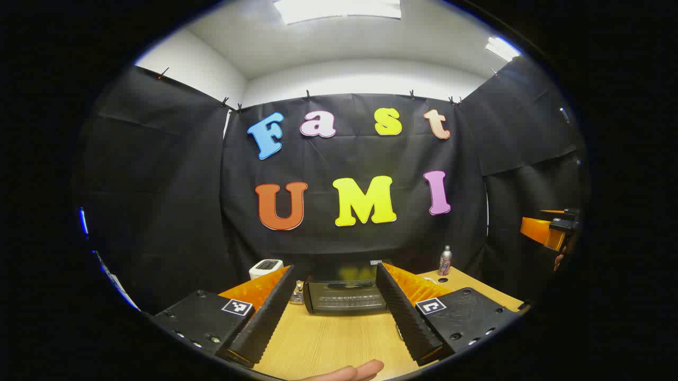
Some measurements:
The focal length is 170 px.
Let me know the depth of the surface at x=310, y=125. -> approximately 38.9 inches
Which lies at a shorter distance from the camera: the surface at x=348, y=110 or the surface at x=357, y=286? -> the surface at x=357, y=286
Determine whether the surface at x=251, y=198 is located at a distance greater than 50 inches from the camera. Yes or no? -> no
